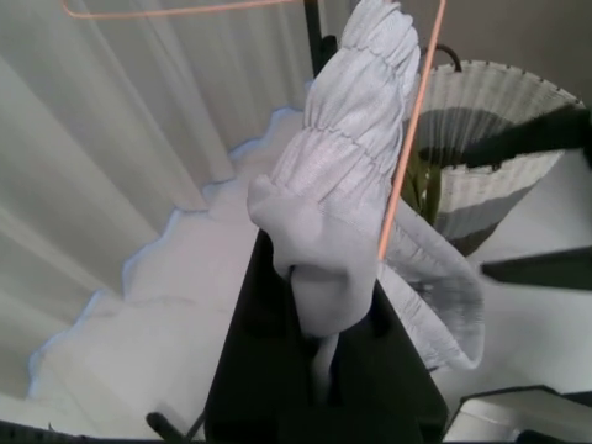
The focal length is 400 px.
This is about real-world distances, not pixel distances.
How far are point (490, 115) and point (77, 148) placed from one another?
3.551 ft

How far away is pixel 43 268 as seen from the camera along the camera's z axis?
3.653ft

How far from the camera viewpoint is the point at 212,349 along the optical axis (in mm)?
1159

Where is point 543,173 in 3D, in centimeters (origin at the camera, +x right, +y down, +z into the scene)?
(54.6, -10.8, 93.2)

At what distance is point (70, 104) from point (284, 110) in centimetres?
89.0

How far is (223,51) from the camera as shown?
4.158 feet

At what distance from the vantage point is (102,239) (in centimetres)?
123.3

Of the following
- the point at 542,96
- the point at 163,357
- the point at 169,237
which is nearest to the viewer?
the point at 542,96

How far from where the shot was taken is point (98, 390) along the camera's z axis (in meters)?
1.142

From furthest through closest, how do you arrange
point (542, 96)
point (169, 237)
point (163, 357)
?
point (169, 237)
point (163, 357)
point (542, 96)

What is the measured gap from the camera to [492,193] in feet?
3.038

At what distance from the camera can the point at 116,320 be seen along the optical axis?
4.141ft

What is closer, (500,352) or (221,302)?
(500,352)

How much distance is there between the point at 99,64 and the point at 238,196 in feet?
2.122

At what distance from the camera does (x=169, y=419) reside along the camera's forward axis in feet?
3.510

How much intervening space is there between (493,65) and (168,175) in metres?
0.955

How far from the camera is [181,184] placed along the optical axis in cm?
131.4

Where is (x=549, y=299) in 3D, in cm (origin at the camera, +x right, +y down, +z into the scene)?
(66.5, 20.4, 110.5)

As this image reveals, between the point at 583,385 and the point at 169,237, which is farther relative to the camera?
the point at 169,237

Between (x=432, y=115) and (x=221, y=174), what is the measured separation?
736 mm

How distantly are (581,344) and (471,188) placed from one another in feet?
1.687

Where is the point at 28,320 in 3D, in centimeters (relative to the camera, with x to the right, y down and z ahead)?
(-80.5, 29.6, 114.2)
